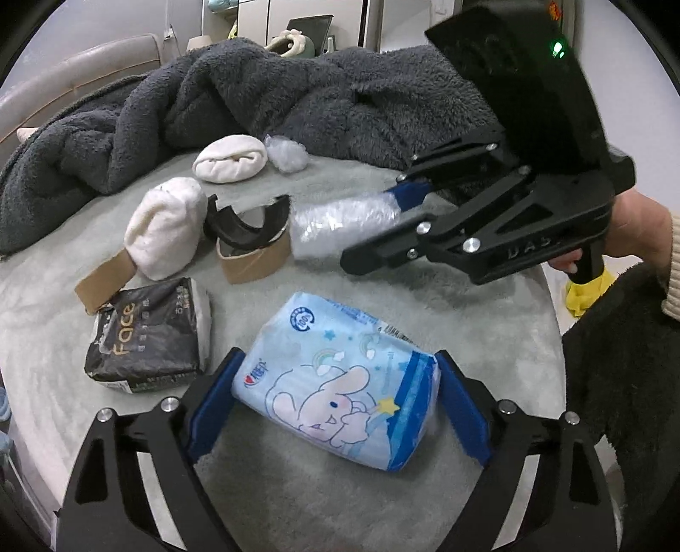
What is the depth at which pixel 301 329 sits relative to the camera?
107 mm

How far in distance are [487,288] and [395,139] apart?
0.563 ft

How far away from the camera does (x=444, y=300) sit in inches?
5.66

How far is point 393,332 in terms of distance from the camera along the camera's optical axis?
0.372 ft

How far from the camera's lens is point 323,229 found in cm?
13.4

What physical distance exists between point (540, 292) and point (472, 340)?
0.287 ft

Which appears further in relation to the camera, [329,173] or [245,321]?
[329,173]

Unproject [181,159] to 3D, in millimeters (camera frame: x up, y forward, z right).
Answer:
(172, 290, -221)

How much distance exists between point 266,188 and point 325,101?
0.14 m

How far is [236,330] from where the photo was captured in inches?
4.89

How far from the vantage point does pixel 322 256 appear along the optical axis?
14.4 centimetres

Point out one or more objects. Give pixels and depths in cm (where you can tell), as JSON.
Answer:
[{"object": "black tissue pack", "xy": [147, 331], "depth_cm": 9.7}, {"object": "bubble-wrap roll", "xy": [340, 225], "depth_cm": 13.2}, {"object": "blue tissue pack", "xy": [340, 382], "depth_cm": 9.5}, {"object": "cardboard tape ring", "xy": [251, 259]}, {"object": "flat cardboard strip", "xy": [102, 280]}, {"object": "grey bed cover", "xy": [323, 501], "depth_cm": 7.3}]

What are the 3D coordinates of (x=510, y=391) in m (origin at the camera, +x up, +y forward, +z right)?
(-0.057, 0.104, 0.089)

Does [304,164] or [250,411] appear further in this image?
[304,164]

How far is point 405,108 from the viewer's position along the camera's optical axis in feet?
0.65

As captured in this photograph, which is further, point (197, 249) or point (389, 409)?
point (197, 249)

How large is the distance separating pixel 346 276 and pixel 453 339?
71 millimetres

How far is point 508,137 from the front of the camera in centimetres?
11.2
